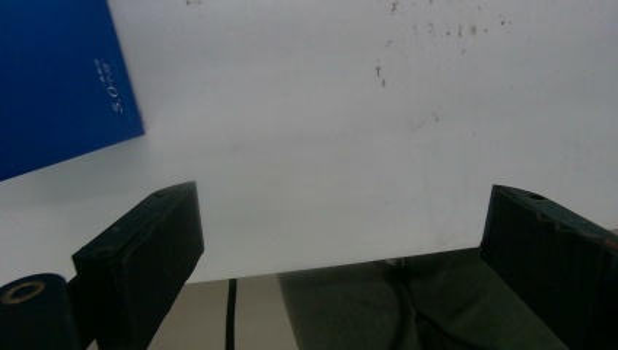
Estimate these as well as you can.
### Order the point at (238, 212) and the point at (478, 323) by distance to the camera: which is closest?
the point at (238, 212)

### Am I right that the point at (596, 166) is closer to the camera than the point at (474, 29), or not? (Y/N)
N

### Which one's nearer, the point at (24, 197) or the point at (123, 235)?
the point at (123, 235)

